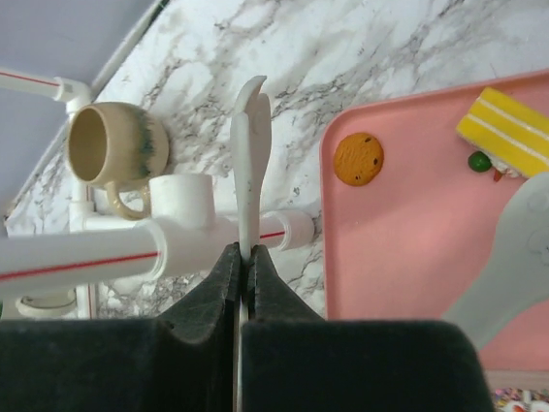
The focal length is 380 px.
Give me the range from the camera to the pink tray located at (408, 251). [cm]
Looks like 29.3 centimetres.
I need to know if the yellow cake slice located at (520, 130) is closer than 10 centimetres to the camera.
no
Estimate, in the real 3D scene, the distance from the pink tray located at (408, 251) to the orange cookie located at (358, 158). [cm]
Close to 8.3 centimetres.
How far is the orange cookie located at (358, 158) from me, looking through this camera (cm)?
I'd estimate 30.9 centimetres.
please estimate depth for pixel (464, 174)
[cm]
Its depth is about 26.9 centimetres.
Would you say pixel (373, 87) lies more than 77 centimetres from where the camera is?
no
